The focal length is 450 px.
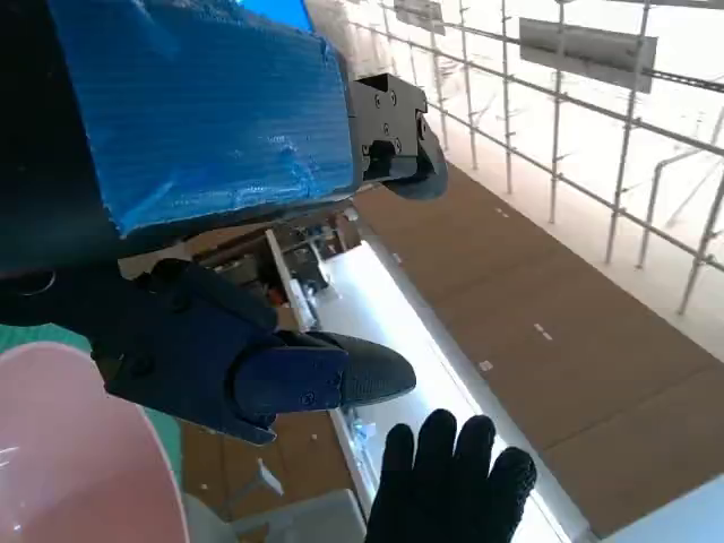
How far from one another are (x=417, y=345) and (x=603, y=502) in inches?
52.15

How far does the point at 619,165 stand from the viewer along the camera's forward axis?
104.33 inches

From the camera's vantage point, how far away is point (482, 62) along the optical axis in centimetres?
347.4

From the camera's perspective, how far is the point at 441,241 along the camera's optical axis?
9.367 feet

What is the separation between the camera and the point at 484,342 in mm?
2170

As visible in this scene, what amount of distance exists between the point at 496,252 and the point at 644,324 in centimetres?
87.3

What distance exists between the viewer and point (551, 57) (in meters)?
2.814

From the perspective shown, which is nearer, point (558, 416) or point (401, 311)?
point (558, 416)

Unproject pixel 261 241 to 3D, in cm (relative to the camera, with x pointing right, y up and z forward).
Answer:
(-79.7, 26.5, 359.0)

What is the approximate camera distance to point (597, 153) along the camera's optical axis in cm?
279.3

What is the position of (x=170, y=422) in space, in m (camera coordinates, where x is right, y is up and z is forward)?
(-0.257, -0.201, 0.597)

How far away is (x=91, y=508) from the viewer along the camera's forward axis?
0.311m

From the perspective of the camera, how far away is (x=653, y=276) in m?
2.541

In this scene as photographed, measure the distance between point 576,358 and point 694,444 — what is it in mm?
506

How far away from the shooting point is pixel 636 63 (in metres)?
2.368

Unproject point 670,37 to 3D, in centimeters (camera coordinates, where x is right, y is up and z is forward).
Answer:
(156.7, 119.7, 222.5)

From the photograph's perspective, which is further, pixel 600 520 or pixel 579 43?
pixel 579 43

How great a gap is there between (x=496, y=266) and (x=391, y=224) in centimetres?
89.4

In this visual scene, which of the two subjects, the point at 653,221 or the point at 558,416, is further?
the point at 653,221

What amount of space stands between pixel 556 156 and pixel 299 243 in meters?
2.075

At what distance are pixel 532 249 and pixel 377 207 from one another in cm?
126.5
